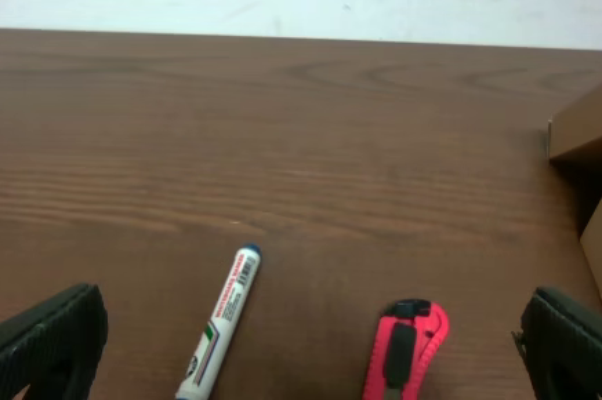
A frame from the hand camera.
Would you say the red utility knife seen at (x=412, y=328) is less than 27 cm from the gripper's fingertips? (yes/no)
Yes
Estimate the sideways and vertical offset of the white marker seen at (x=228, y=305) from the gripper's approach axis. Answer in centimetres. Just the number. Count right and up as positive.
[-4.5, -11.4]
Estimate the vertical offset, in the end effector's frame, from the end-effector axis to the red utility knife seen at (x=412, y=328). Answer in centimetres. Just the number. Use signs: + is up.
-12.1
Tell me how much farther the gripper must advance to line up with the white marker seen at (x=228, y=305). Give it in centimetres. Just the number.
11.6
